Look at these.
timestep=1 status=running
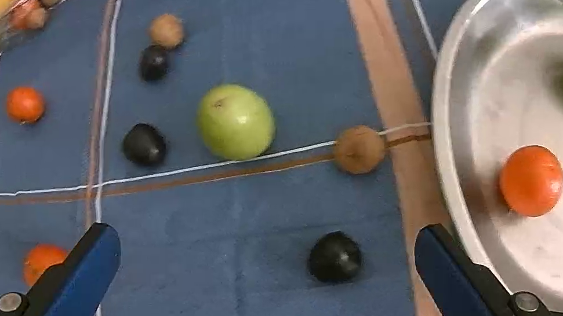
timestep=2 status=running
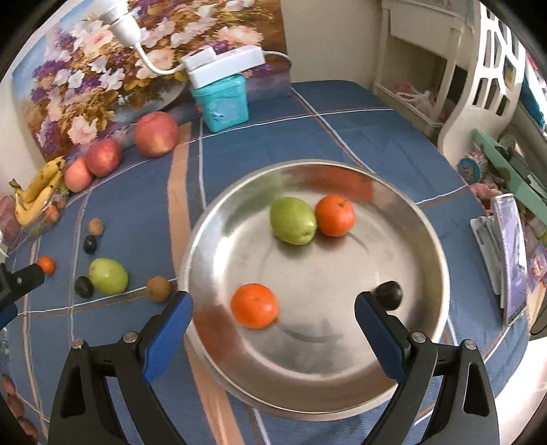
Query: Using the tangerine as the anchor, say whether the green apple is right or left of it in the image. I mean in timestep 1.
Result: left
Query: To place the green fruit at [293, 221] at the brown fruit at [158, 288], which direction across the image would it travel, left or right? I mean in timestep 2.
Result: left
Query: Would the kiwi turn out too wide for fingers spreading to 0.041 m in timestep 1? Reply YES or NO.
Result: NO
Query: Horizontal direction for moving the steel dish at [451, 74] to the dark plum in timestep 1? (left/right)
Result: left
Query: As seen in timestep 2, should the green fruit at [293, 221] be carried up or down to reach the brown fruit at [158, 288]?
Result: down
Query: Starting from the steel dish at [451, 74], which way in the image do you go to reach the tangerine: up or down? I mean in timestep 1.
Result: down
